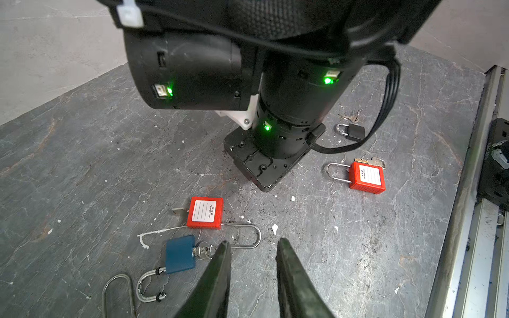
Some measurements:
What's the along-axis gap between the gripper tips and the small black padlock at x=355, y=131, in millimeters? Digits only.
254
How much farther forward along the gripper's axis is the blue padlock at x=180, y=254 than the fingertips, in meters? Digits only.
0.088
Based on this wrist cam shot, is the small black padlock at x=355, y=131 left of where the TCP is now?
No
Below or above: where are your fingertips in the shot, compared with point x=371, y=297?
Above
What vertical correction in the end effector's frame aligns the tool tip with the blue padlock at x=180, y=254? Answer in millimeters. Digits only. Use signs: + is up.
-126
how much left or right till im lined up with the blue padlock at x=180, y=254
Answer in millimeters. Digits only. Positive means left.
+92
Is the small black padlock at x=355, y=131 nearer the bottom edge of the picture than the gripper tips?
No
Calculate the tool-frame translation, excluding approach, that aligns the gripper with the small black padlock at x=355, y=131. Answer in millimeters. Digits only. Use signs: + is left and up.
(-197, -34)
